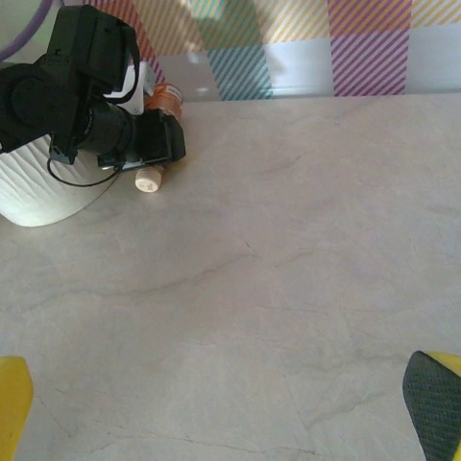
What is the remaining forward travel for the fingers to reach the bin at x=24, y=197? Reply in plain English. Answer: Counting only the direction the gripper points, the bin at x=24, y=197 is ahead of the jaw tips by 36.9 cm.
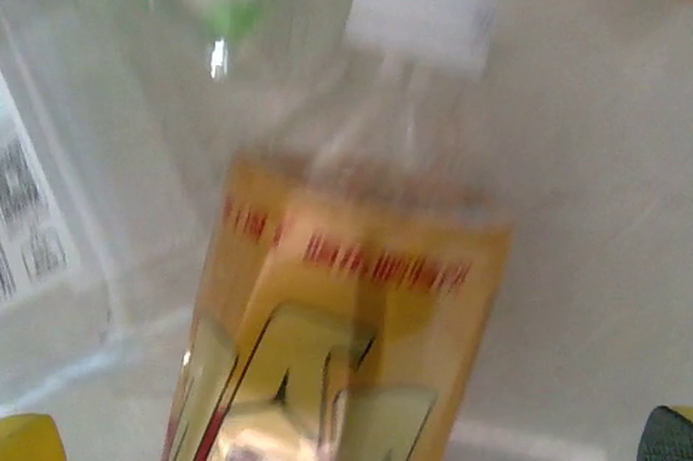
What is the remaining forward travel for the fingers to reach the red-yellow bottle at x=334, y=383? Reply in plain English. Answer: Counting only the direction the gripper points, the red-yellow bottle at x=334, y=383 is ahead of the jaw tips by 1.5 cm.
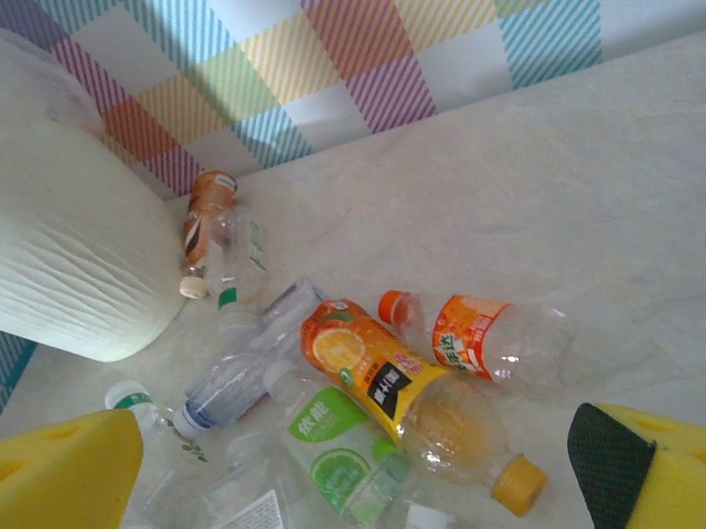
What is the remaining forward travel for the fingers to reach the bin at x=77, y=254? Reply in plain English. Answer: Counting only the direction the gripper points, the bin at x=77, y=254 is ahead of the jaw tips by 32.2 cm.
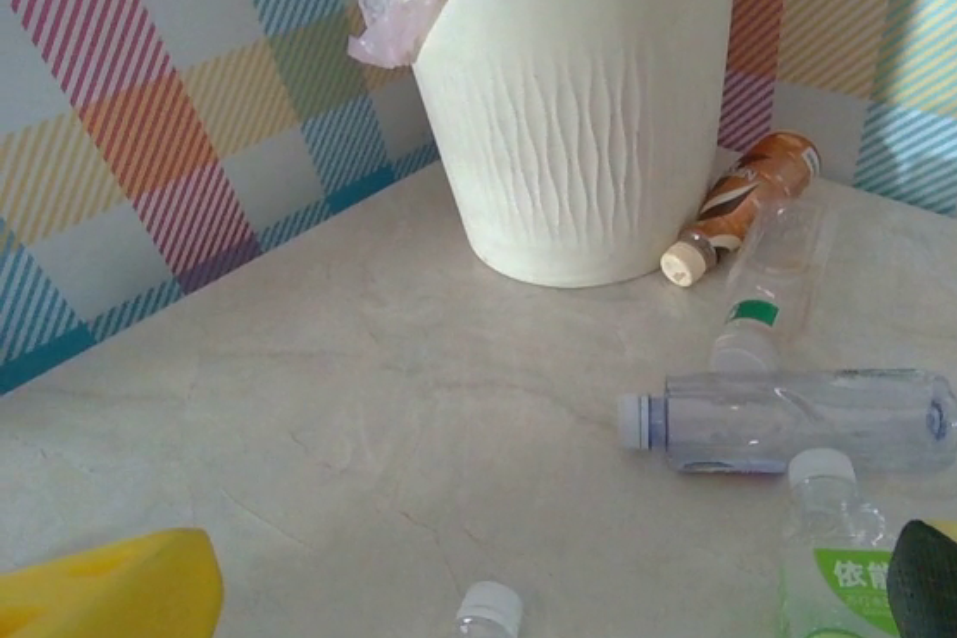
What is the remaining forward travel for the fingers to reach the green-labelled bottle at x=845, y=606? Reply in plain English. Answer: Counting only the direction the gripper points, the green-labelled bottle at x=845, y=606 is ahead of the jaw tips by 12.6 cm.
